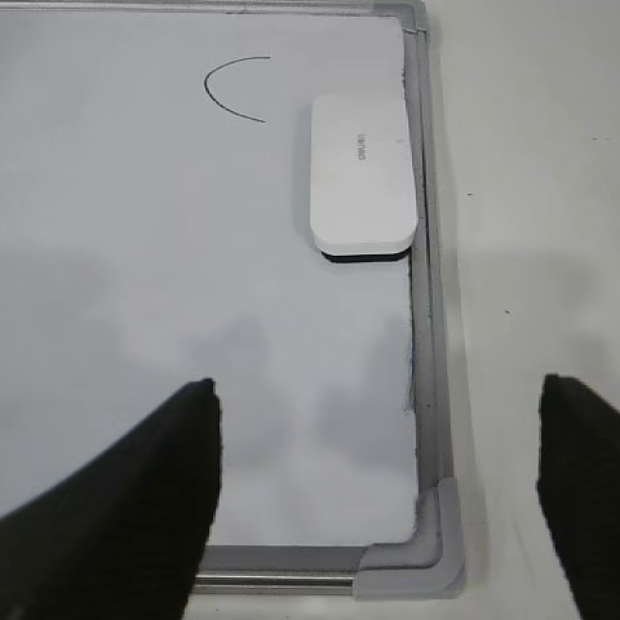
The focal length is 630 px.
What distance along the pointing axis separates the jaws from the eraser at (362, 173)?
~25.8 cm
